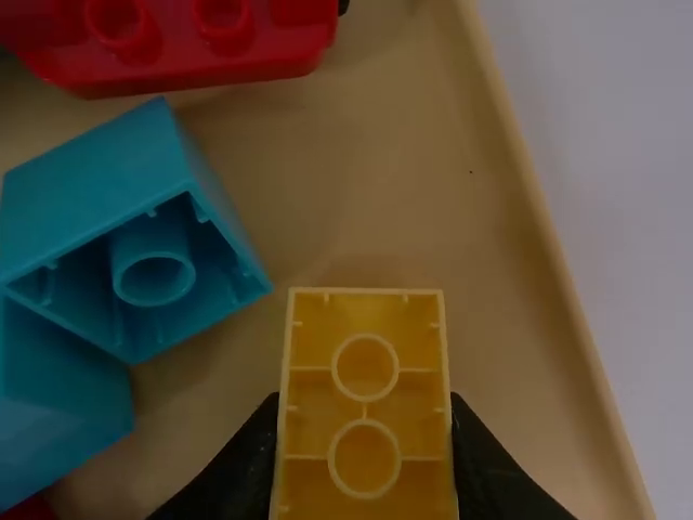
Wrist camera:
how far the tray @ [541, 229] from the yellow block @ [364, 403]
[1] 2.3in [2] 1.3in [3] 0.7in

[1]

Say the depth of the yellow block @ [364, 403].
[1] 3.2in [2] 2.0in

[1]

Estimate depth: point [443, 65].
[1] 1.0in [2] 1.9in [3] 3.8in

[3]

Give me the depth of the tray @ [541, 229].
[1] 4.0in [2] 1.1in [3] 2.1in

[1]

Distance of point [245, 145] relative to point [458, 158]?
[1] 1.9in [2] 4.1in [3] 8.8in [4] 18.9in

[1]

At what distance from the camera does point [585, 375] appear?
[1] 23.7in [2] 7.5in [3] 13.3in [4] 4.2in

[4]

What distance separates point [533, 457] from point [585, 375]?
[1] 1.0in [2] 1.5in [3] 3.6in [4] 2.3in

[1]

